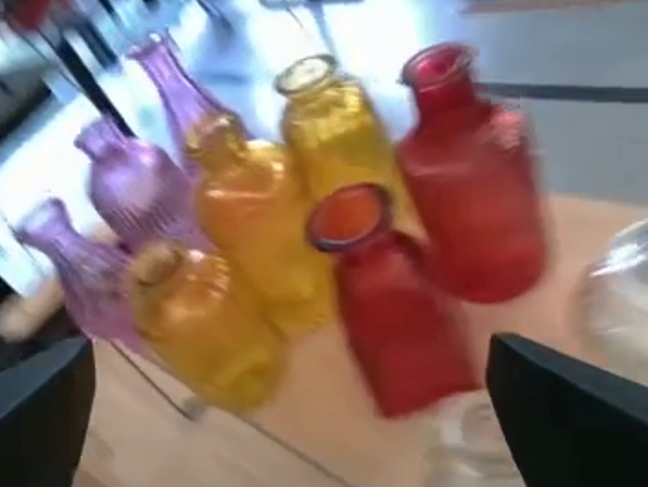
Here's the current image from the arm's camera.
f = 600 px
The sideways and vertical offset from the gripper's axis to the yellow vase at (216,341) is 2.2cm to the left and 8.8cm down.
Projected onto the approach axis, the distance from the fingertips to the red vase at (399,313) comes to 12.5cm.
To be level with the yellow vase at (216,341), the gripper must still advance 17.1cm.
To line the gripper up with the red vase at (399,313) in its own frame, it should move 5.5cm to the right and 5.1cm down.
